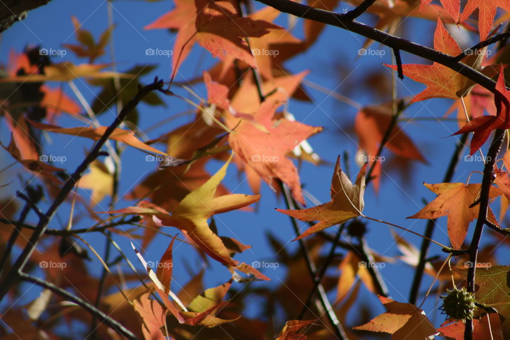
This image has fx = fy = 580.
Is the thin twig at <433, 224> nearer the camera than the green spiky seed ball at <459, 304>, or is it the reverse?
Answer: Going with the green spiky seed ball.
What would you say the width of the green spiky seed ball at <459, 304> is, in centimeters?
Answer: roughly 2.7cm
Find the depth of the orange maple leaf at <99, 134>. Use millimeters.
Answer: That's 498mm.
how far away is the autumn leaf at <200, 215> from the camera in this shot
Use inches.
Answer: Estimated at 18.5in.
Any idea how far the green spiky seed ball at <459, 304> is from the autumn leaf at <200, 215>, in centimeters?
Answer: Around 21.3cm.
